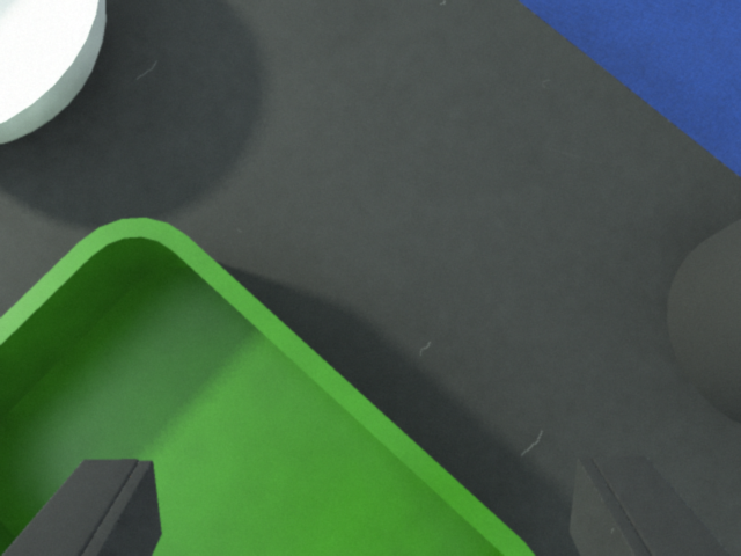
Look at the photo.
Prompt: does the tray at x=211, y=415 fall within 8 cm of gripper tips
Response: no

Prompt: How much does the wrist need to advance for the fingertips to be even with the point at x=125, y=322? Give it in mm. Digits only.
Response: 129

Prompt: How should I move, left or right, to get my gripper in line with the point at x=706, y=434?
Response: right

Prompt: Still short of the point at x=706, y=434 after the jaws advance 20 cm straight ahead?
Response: no

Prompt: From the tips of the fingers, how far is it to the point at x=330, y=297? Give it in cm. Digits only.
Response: 13.6

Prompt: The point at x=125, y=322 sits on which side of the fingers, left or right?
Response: left

